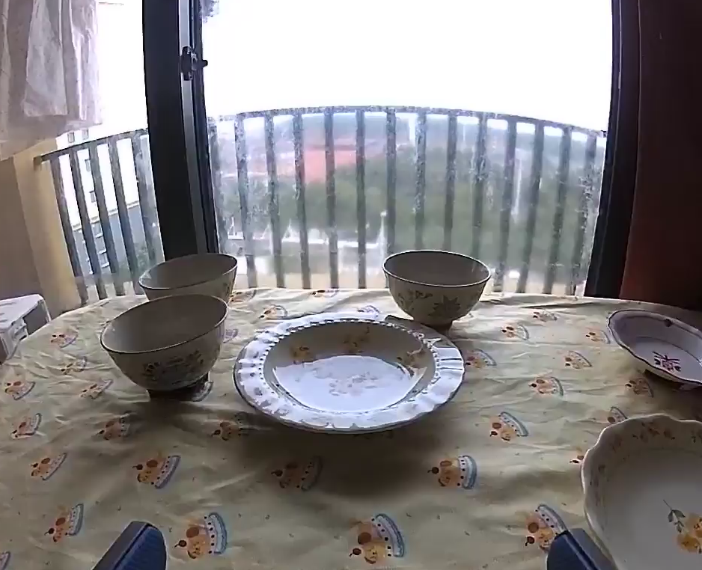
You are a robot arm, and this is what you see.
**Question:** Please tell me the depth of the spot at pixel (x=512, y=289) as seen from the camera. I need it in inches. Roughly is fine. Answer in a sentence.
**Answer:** Along the camera's viewing axis, the spot at pixel (x=512, y=289) is 33 in out.

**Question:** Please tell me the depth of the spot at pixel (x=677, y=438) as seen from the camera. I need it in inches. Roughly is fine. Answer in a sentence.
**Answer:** Along the camera's viewing axis, the spot at pixel (x=677, y=438) is 12 in out.

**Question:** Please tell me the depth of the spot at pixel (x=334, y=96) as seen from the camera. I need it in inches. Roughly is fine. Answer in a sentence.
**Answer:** Along the camera's viewing axis, the spot at pixel (x=334, y=96) is 30 in out.

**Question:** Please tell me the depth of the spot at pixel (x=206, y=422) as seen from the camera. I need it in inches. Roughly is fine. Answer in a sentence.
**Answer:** Along the camera's viewing axis, the spot at pixel (x=206, y=422) is 15 in out.

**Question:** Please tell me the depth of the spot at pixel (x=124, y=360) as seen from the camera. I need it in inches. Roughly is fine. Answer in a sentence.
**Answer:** Along the camera's viewing axis, the spot at pixel (x=124, y=360) is 14 in out.

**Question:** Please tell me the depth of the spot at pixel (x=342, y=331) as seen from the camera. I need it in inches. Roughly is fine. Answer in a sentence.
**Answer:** Along the camera's viewing axis, the spot at pixel (x=342, y=331) is 19 in out.

